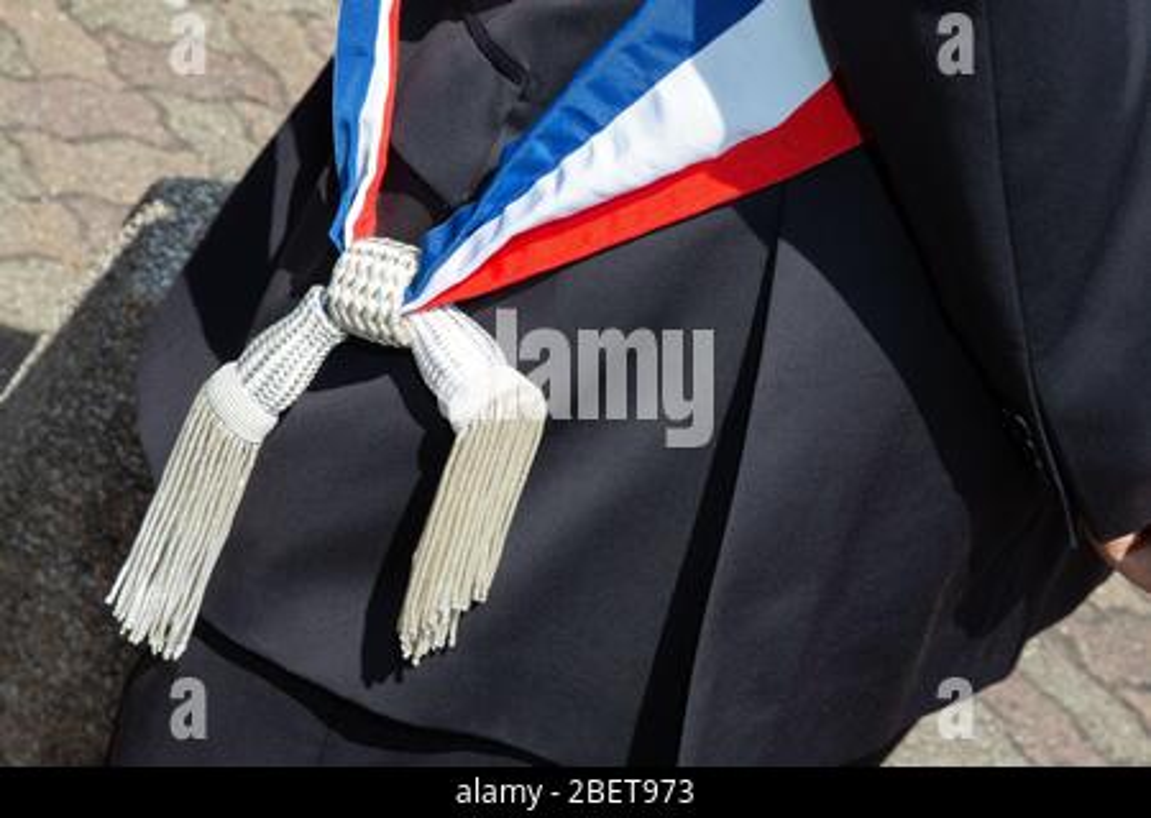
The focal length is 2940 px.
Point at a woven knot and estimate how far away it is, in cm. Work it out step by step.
Position in the image: (374, 290)
Endpoints: (369, 338), (377, 239)
Size in pixels = √((377 − 369)² + (338 − 239)²) = 99 px
Physical size ≈ 4.0 cm
Distance from the camera = focal length × physical size ÷ size in pixels = 2940 × 4.0 ÷ 99 = 118.8 cm
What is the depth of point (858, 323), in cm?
115.6
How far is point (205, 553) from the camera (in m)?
1.248
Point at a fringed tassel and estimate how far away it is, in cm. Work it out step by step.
Position in the image: (213, 476)
Endpoints: (131, 640), (313, 290)
Size in pixels = √((313 − 131)² + (640 − 290)²) = 394 px
Physical size ≈ 16.7 cm
Distance from the camera = focal length × physical size ÷ size in pixels = 2940 × 16.7 ÷ 394 = 124.6 cm
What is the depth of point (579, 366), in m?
1.176
